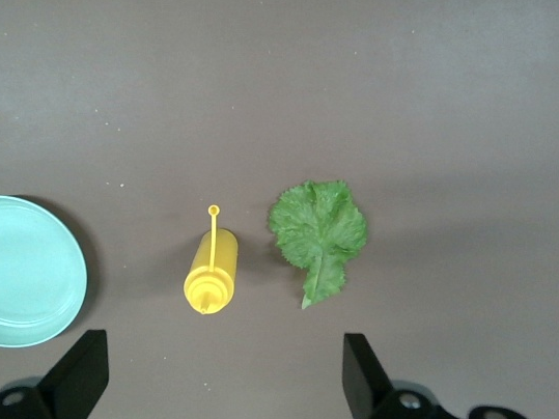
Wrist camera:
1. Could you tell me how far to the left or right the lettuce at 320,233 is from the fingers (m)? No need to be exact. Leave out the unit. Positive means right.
0.10
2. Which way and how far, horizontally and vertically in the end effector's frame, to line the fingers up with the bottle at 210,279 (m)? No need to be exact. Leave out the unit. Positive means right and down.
[-0.03, 0.04]
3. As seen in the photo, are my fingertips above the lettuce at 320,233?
no
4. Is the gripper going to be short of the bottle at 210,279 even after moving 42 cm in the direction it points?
no
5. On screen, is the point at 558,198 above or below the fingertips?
above
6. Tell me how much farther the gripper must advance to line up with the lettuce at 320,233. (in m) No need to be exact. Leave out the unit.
0.34
